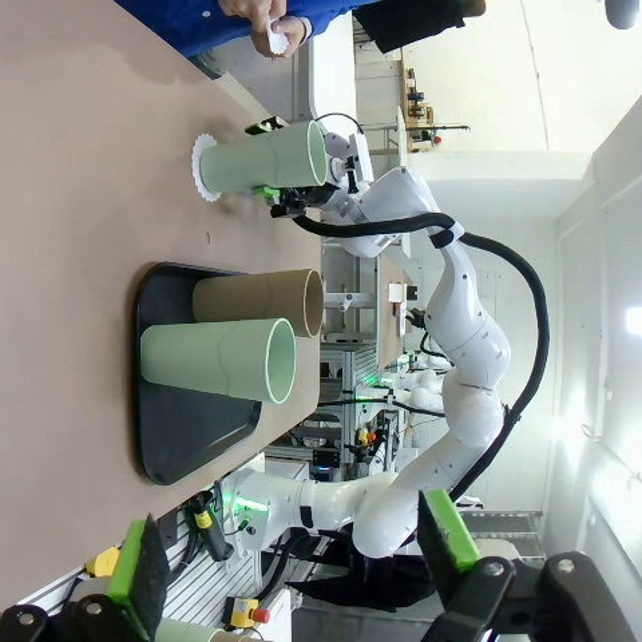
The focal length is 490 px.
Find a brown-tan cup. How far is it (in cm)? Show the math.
Pixel: (277, 294)
Edge pixels: (193, 302), (323, 302)
Size in the image = 323 - 193 = 130 px
Physical size: about 16.4 cm
Depth = focal length * physical size / size in the image = 490 * 16.4 / 130 = 61.8 cm
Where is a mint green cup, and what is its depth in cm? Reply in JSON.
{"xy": [244, 360], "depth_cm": 43.5}
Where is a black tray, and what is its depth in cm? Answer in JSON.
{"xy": [185, 427], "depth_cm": 60.6}
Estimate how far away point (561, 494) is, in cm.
415.5
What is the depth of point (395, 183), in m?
0.693
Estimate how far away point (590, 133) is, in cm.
340.6
